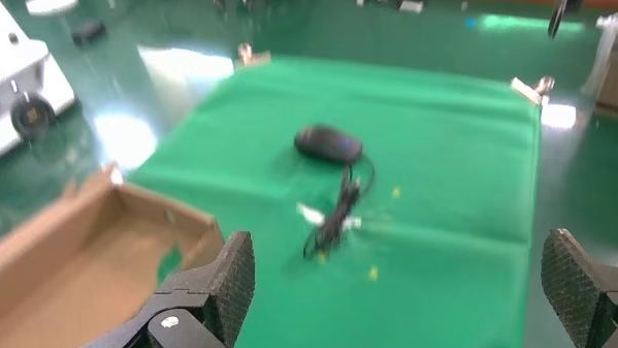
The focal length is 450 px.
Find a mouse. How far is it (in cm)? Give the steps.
Position in the image: (323, 141)
Endpoints: (296, 135), (361, 152)
Size in the image = √((361 − 296)² + (152 − 135)²) = 67 px
Actual size ≈ 10.3 cm
Distance = focal length × actual size ÷ size in the image = 450 × 10.3 ÷ 67 = 69.2 cm
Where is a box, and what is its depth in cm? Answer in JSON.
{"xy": [62, 281], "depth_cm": 53.8}
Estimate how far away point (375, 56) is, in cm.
260.9
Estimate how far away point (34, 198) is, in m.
1.853
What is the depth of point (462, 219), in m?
0.594
